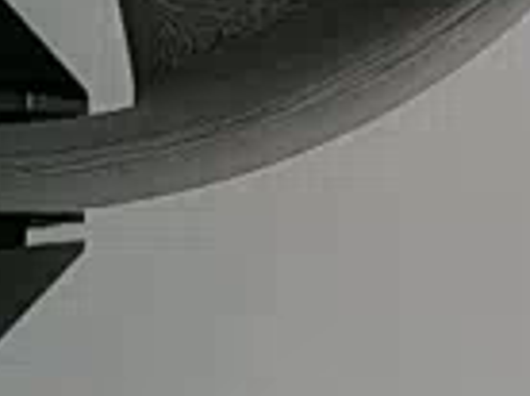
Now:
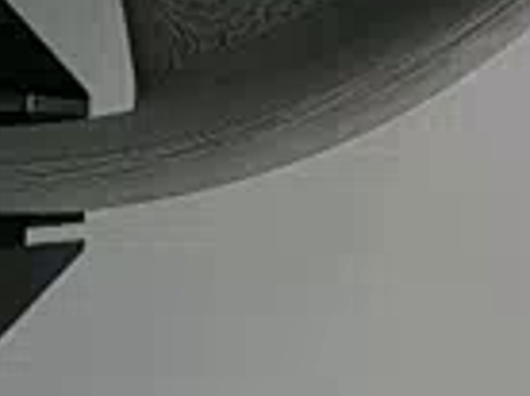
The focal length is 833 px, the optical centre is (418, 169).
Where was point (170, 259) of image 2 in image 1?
[162, 226]
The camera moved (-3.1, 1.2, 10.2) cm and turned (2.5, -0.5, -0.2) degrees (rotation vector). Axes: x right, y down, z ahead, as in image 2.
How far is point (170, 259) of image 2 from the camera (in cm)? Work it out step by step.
In image 1: (162, 226)
Lens distortion: small
With the camera's turn undone = (162, 226) rotated by (-2.5, 0.5, 0.2) degrees = (169, 262)
Disparity in y = 262 − 259 = 3 px, too small to triangulate
Depth by eye ≈ 23.7 cm
